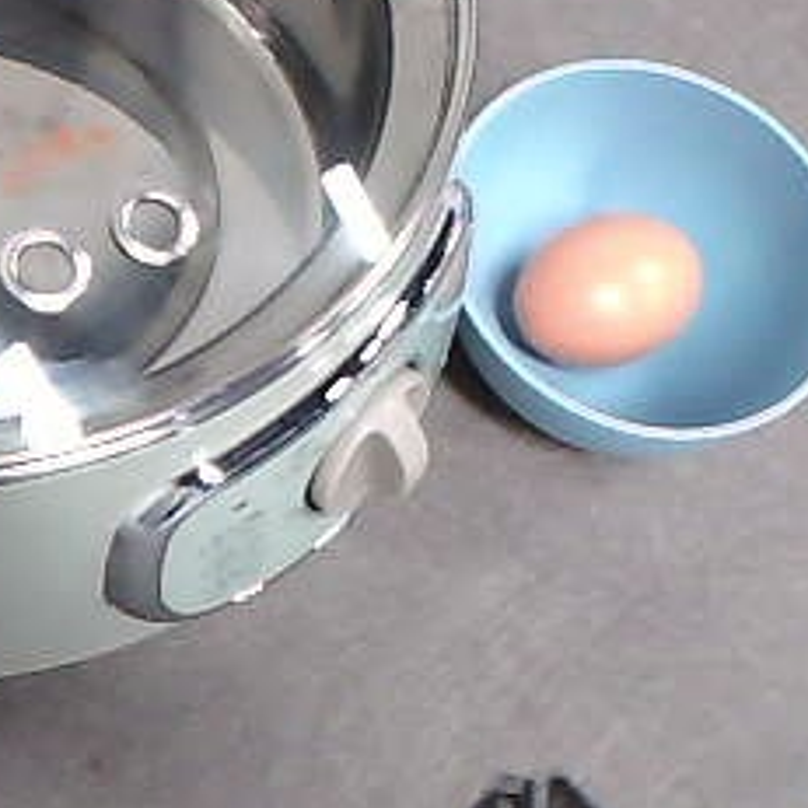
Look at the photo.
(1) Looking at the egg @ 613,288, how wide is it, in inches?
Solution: I'd say 2.2 in.
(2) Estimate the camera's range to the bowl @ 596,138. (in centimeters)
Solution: I'd say 47.0 cm.
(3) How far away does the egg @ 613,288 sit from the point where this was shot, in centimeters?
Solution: Somewhere near 45.0 cm.
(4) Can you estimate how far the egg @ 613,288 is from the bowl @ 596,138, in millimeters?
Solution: approx 51 mm
